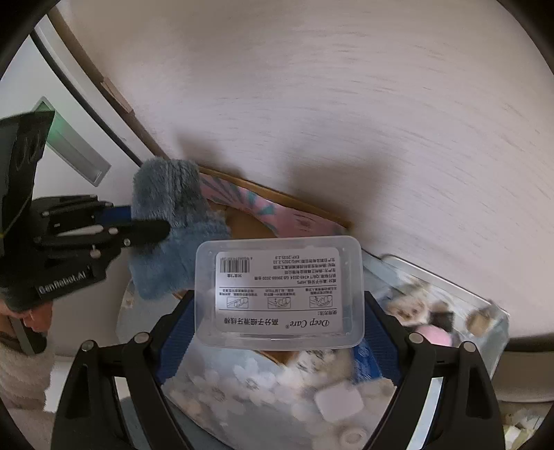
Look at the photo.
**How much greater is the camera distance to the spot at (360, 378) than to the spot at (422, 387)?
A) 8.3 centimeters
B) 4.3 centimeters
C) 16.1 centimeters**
C

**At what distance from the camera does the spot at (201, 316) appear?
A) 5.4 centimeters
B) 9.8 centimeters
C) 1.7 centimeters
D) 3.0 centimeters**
B

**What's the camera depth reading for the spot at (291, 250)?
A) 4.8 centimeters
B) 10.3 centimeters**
B

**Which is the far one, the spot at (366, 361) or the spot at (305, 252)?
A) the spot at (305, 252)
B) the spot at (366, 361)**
B

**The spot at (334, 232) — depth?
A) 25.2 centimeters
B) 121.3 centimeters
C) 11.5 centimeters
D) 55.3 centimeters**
A

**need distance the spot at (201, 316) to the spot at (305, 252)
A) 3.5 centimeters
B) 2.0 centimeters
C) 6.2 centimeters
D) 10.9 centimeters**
C

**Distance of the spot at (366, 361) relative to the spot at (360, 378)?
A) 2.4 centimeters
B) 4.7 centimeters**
A

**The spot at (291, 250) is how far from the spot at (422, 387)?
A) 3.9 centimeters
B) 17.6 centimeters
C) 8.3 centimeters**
C

